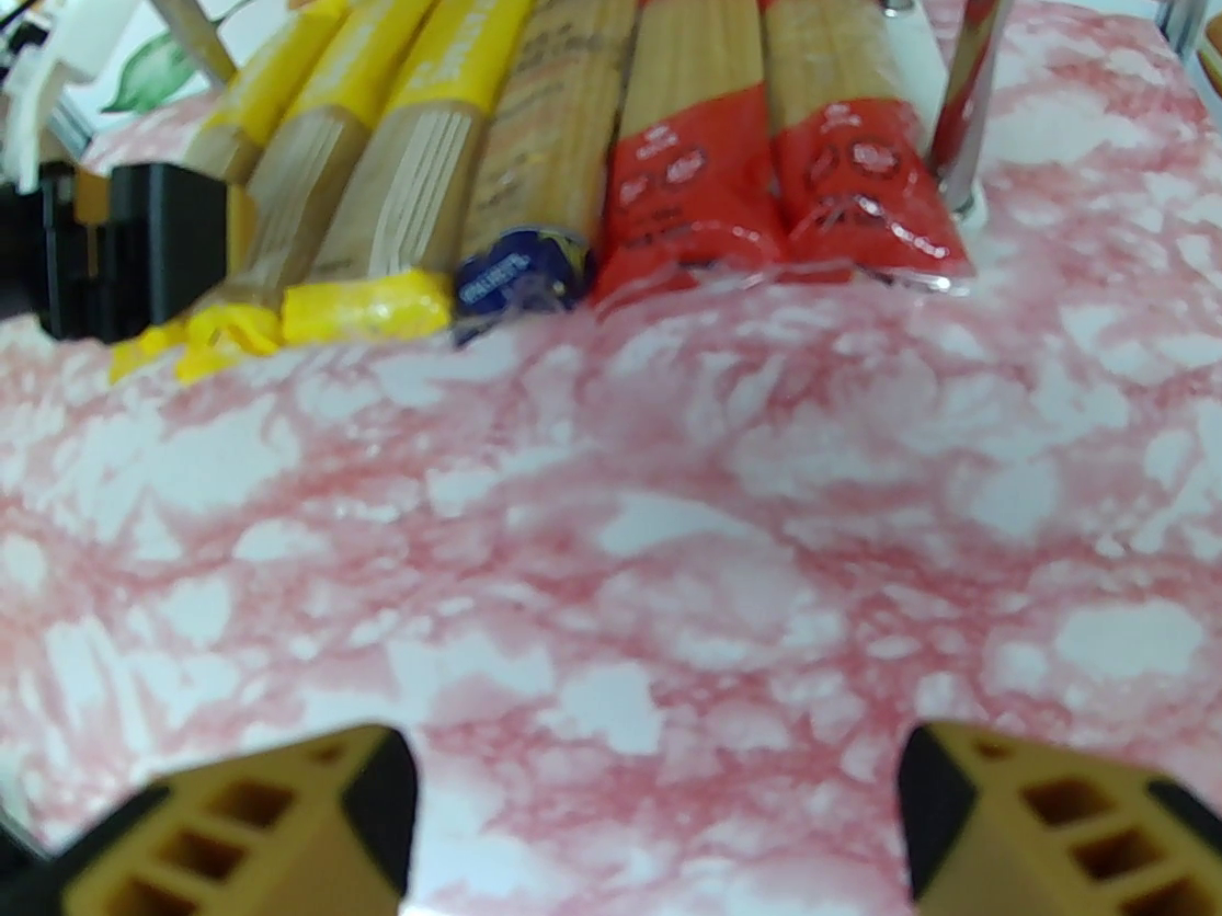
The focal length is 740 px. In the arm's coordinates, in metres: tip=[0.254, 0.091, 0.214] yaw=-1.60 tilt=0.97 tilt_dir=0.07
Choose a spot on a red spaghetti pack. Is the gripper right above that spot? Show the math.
Red spaghetti pack: pixel (859, 195)
Where the gripper would land: (739, 772)
Gap right in the picture ≈ 0.059 m
Gap up in the picture ≈ 0.190 m
Picture right, in the arm's axes = (cos(yaw), sin(yaw)) = (cos(-1.60), sin(-1.60)) = (-0.029, -1.000)
Picture up, in the arm's axes = (-sin(yaw), cos(yaw)) = (1.000, -0.029)
Move = gap right × picture right + gap up × picture up = 0.059 × (-0.029, -1.000) + 0.190 × (1.000, -0.029) = (0.188, -0.065) m
New position = tip + move = (0.254, 0.091) + (0.188, -0.065) = (0.442, 0.026) m
Length of the move = √(0.188² + (-0.065)²) = 0.199 m
Lined up (within 0.02 m)? 0.199 ≥ 0.02, so no
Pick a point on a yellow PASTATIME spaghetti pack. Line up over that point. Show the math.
Yellow PASTATIME spaghetti pack: pixel (299, 180)
Where the gripper would land: (739, 772)
Gap right in the picture ≈ -0.198 m
Gap up in the picture ≈ 0.256 m
Picture right, in the arm's axes = (cos(yaw), sin(yaw)) = (cos(-1.60), sin(-1.60)) = (-0.029, -1.000)
Picture up, in the arm's axes = (-sin(yaw), cos(yaw)) = (1.000, -0.029)
Move = gap right × picture right + gap up × picture up = -0.198 × (-0.029, -1.000) + 0.256 × (1.000, -0.029) = (0.262, 0.191) m
New position = tip + move = (0.254, 0.091) + (0.262, 0.191) = (0.516, 0.282) m
Length of the move = √(0.262² + 0.191²) = 0.324 m
Lined up to begin with (within 0.02 m)? 0.324 ≥ 0.02, so no
